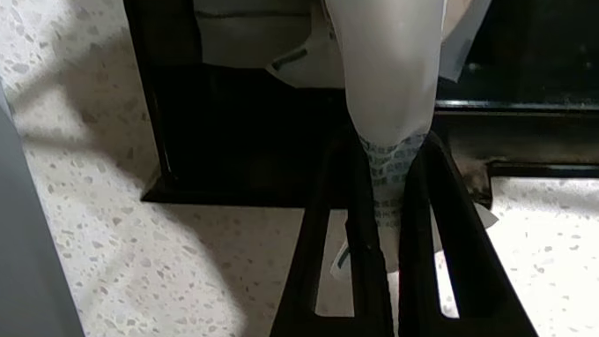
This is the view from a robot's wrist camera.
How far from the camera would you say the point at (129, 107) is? 0.190 m
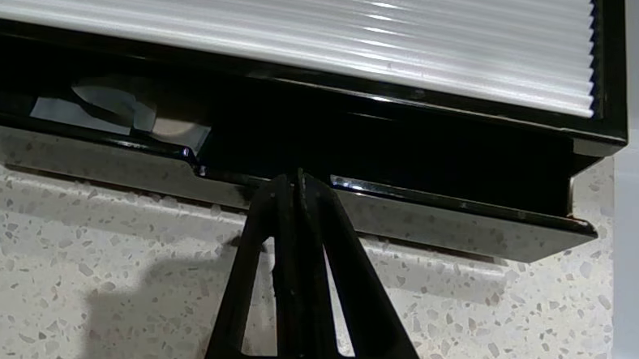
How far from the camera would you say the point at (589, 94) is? 0.177 m
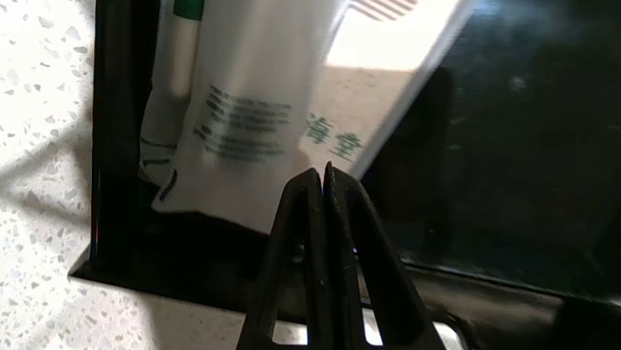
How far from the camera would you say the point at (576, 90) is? 0.169 m
